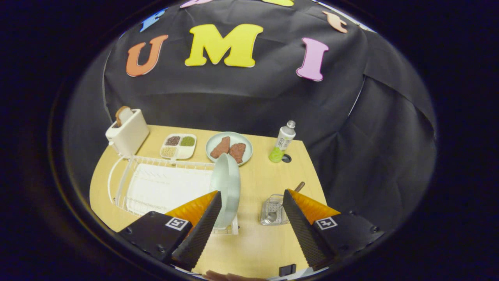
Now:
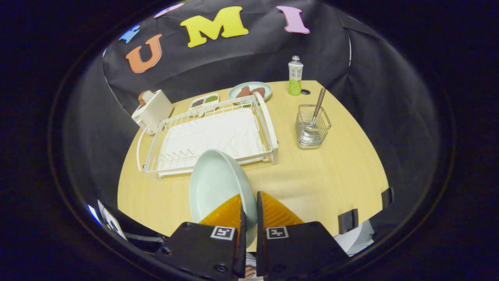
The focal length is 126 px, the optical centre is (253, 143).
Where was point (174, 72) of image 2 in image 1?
[161, 91]
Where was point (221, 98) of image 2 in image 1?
[197, 145]
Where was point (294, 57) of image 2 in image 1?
[289, 123]
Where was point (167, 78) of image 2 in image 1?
[153, 94]
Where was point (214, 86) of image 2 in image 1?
[197, 120]
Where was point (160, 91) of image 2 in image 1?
[139, 111]
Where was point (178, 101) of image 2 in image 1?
[156, 125]
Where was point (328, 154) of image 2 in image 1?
[283, 233]
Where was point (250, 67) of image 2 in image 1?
[239, 111]
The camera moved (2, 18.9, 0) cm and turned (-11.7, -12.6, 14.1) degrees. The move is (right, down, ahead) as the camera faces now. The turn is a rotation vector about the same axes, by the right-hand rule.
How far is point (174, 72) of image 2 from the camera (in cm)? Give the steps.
In image 1: (161, 91)
Lens distortion: too large to triangulate
Estimated depth ~ 51.6 cm
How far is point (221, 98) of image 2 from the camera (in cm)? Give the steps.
In image 1: (197, 145)
Lens distortion: too large to triangulate
Estimated depth ~ 58.6 cm
